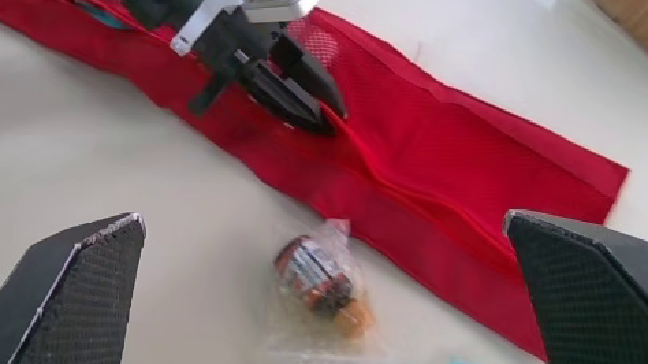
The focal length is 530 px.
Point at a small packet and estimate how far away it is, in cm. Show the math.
Position in the image: (319, 327)
Edge pixels: (263, 327), (367, 294)
Span in the image = sqrt((367 - 263)^2 + (327 - 294)^2) = 109 px
Real span: about 6.3 cm
Depth = focal length * real span / span in the image = 530 * 6.3 / 109 = 30.6 cm
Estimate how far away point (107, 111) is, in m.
0.380
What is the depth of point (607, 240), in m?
0.077
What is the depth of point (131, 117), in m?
0.379
